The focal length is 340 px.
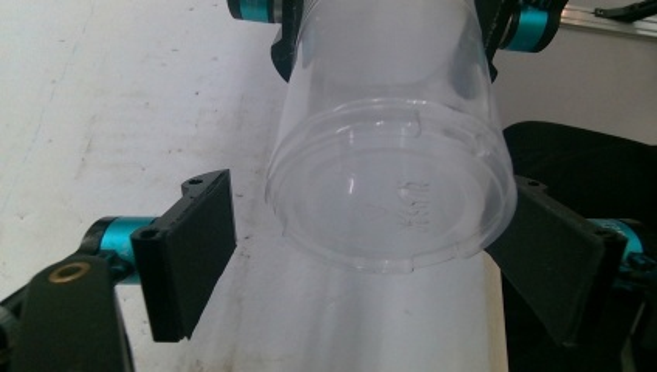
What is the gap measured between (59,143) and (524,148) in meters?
0.515

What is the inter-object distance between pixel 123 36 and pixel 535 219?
301mm

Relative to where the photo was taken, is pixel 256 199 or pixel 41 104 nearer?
pixel 256 199

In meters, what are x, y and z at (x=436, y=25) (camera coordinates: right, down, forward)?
(0.025, -0.037, 0.077)

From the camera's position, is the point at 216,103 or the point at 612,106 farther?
the point at 612,106

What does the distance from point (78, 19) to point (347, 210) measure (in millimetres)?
307

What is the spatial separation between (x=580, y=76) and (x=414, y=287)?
1.027m

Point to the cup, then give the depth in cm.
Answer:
[391,174], 7.2 cm

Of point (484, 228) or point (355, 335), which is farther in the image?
point (355, 335)

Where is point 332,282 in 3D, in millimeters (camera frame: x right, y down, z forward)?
(2, 56, 196)

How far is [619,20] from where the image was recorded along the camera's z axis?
94.2 cm

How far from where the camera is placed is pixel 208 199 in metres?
0.092

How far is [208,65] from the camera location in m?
0.250

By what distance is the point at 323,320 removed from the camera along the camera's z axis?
0.621 ft

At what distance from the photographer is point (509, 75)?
91.5 cm

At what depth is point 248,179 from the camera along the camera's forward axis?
0.716ft

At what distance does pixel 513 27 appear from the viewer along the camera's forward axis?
0.368 ft

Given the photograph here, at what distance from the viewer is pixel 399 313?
0.191m
